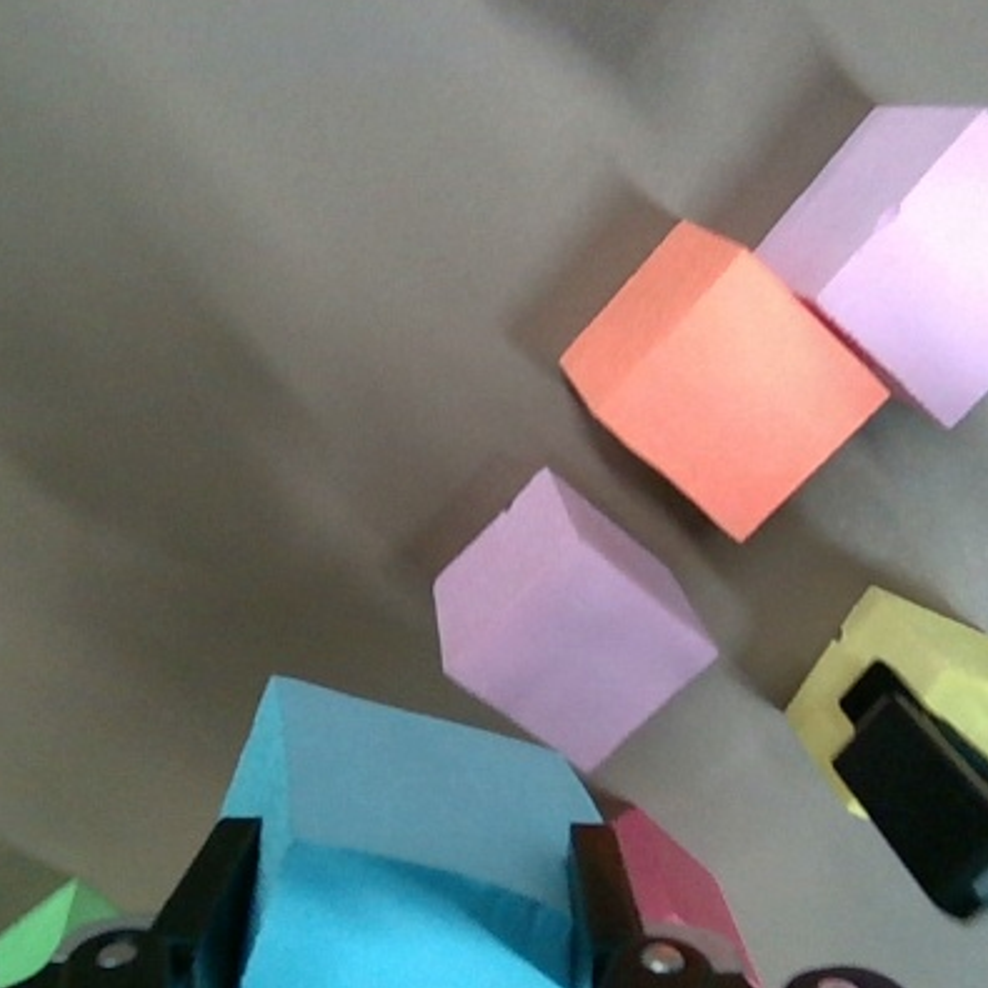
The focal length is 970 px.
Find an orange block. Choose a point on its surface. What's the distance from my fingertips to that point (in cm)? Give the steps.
Where the fingertips would meet: pixel (414, 905), depth: about 16.4 cm
Orange block: pixel (704, 366), depth: about 26.4 cm
Ahead = object depth - fingertip depth = 26.4 - 16.4 = 10.0 cm
Right of the fingertips: about 7.3 cm
Down from the fingertips: about -10.9 cm
Total distance = sqrt(ahead^2 + right^2 + down^2) = sqrt(10.0^2 + 7.3^2 + (-10.9)^2) = 16.5 cm
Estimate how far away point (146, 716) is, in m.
0.36
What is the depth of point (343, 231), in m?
0.30
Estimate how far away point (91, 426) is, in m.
0.32
